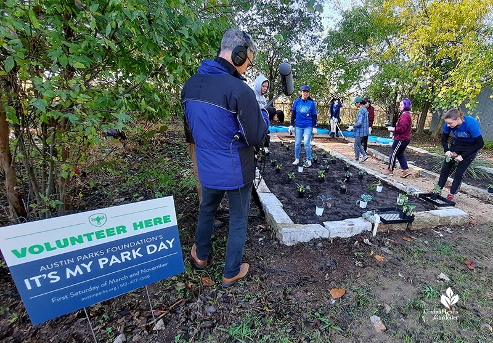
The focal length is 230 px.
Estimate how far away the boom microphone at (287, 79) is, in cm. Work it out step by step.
Opposite edges: (283, 62), (289, 96)
Physical size across the view ~ 37.8 cm
Size in pixels = sqrt((289 - 283)**2 + (96 - 62)**2) = 35 px
Distance = focal length * physical size / size in pixels = 230 * 37.8 / 35 = 248.4 cm
